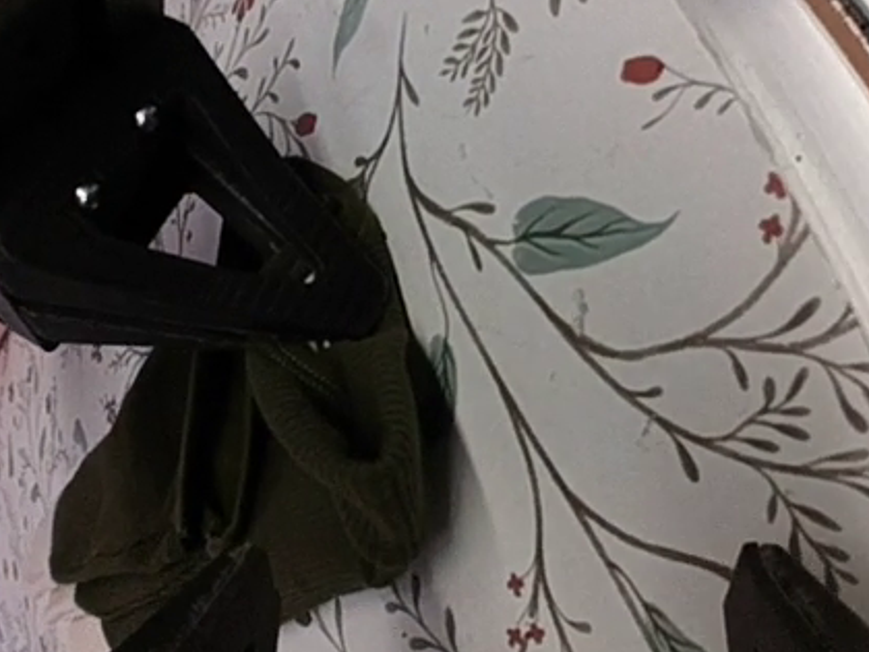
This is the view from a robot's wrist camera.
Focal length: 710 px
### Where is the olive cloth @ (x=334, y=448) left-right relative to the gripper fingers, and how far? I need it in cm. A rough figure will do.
left 4

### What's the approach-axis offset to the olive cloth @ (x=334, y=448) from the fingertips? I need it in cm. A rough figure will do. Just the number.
4

